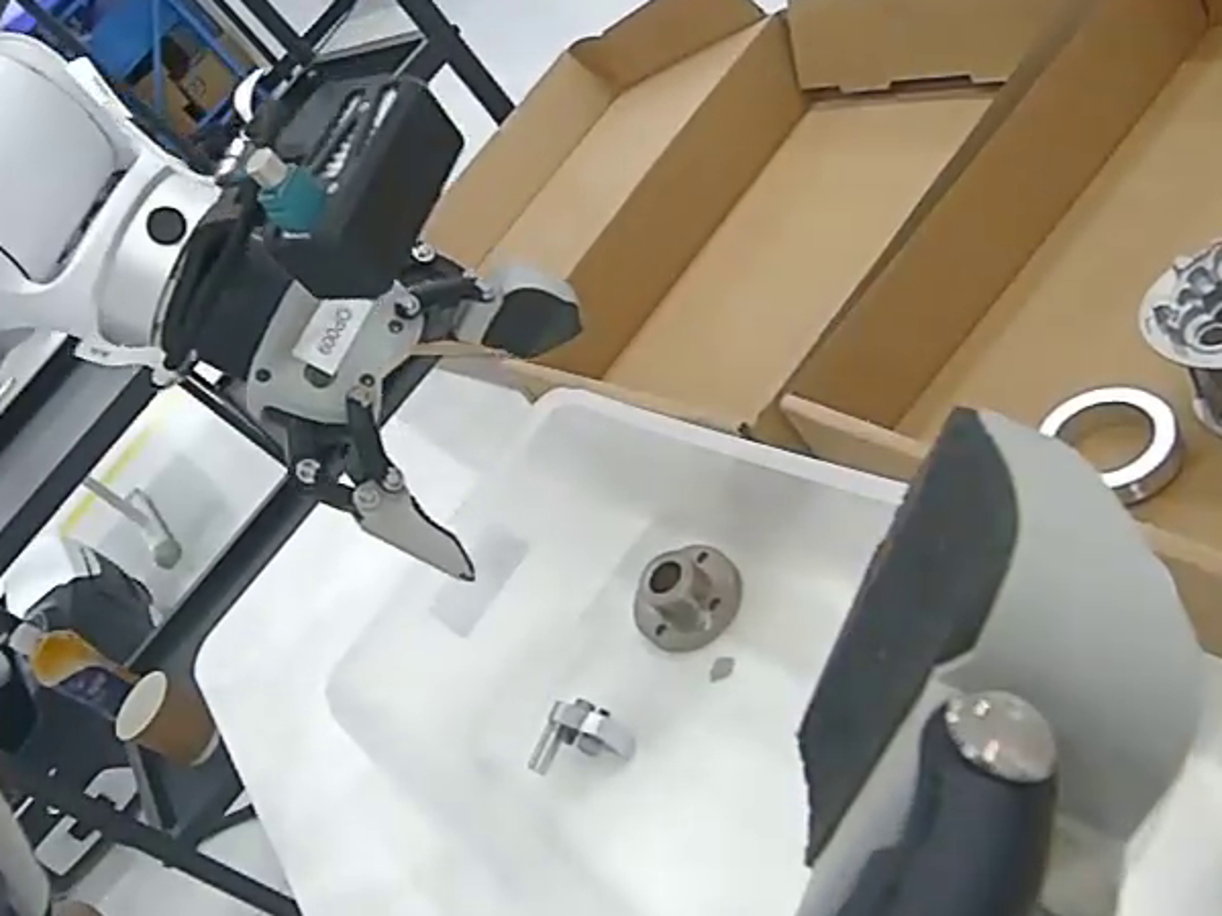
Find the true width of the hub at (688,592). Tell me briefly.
Somewhere near 5.5cm.
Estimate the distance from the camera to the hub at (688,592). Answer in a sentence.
Its depth is about 45.4cm.
